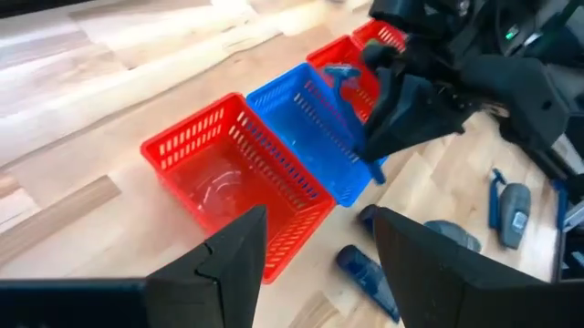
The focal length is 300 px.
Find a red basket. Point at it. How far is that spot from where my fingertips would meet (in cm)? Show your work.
Where the fingertips would meet: at (321, 218), depth: about 11.0 cm
Red basket: at (225, 167), depth: about 32.1 cm
Ahead = object depth - fingertip depth = 32.1 - 11.0 = 21.1 cm
Right of the fingertips: about -8.4 cm
Down from the fingertips: about -1.9 cm
Total distance = sqrt(ahead^2 + right^2 + down^2) = sqrt(21.1^2 + (-8.4)^2 + (-1.9)^2) = 22.8 cm
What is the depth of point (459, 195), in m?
0.47
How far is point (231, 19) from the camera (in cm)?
41.8
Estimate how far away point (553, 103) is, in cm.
16.3
